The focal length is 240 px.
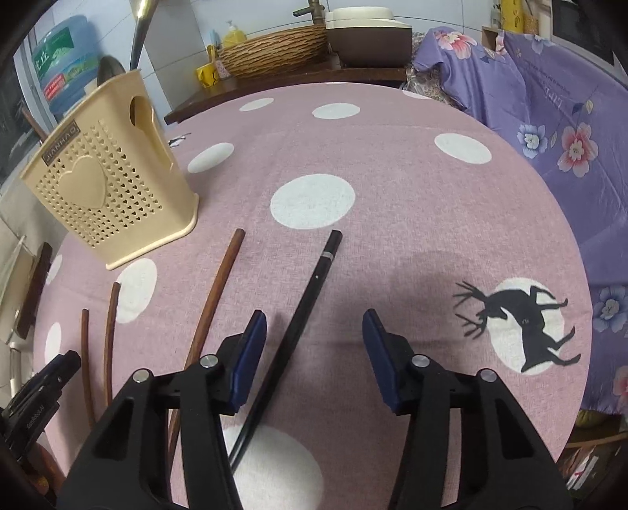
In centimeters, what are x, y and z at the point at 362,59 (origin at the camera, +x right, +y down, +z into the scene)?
(12.7, -50.8, 47.2)

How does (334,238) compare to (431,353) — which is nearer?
(431,353)

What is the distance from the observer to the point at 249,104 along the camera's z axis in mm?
415

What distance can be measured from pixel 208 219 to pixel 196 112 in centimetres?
66.4

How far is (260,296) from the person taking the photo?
153 mm

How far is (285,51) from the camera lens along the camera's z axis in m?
0.510

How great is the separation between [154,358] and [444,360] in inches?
7.46

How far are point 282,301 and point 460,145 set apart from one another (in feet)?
0.840

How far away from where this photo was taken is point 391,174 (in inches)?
8.03

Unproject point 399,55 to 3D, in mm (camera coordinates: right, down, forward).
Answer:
(224, -523, 445)

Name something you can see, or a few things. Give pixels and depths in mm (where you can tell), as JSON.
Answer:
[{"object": "brown stick", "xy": [212, 305], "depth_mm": 150}, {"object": "black stick", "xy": [306, 314], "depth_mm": 140}, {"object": "basket", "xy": [106, 181]}]

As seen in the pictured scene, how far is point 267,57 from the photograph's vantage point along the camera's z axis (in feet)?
1.698

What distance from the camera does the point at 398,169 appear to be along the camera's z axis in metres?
0.207

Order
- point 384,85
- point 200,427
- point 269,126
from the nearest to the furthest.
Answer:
1. point 200,427
2. point 269,126
3. point 384,85

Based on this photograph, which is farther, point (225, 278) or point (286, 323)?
point (225, 278)

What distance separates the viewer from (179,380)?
2.44 inches

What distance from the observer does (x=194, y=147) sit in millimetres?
332

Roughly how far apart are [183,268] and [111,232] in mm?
94
